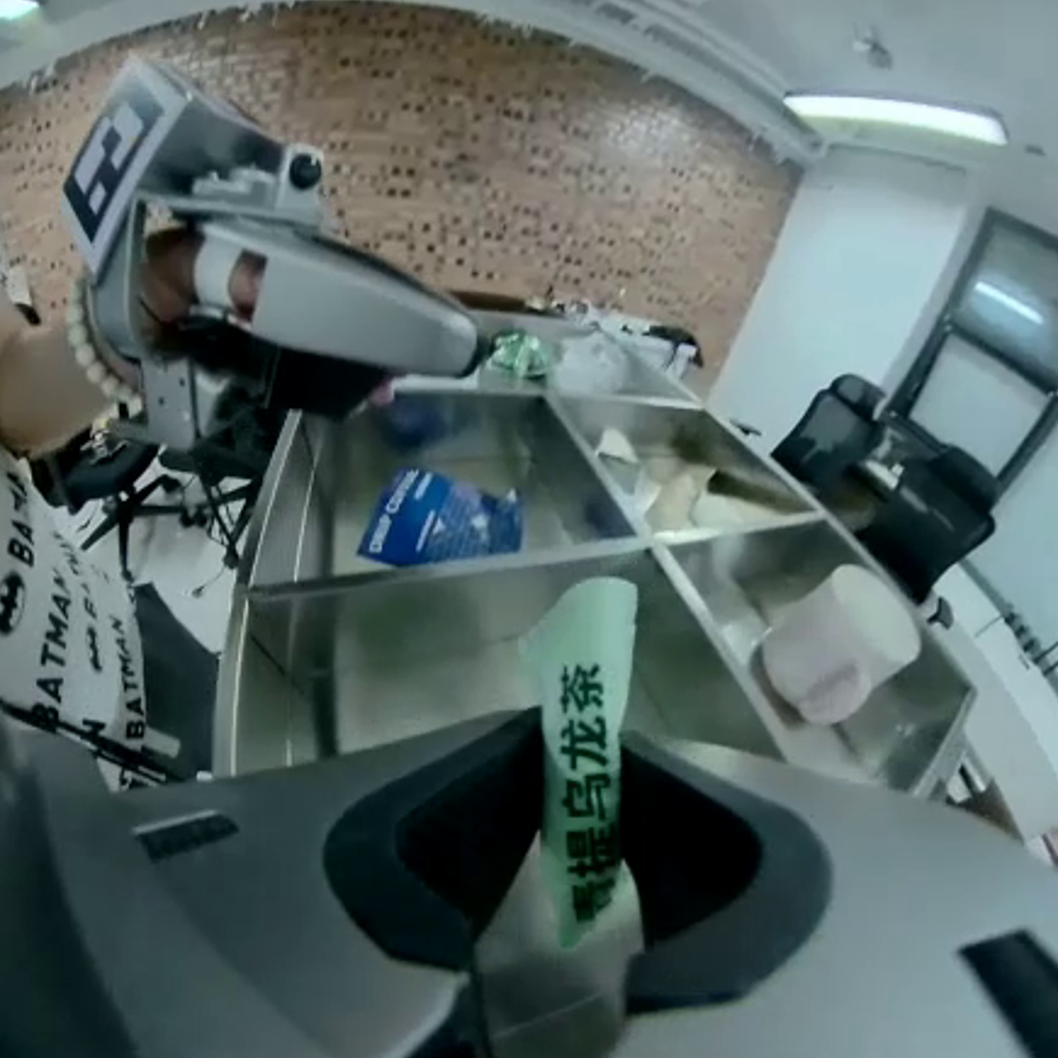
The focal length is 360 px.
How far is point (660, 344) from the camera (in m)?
2.192
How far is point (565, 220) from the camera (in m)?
1.816
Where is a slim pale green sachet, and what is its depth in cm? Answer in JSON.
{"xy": [582, 760], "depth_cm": 9.1}
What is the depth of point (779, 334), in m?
2.402
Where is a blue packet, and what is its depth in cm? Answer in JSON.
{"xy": [439, 514], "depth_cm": 28.1}
